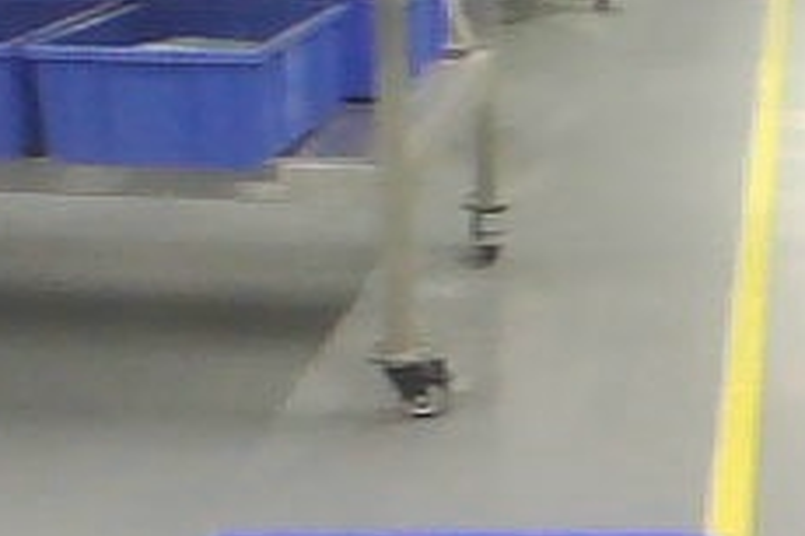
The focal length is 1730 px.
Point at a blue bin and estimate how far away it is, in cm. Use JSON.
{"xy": [173, 78], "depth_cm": 230.1}
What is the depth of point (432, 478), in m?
2.28
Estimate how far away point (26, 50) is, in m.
2.33
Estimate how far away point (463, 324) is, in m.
2.77
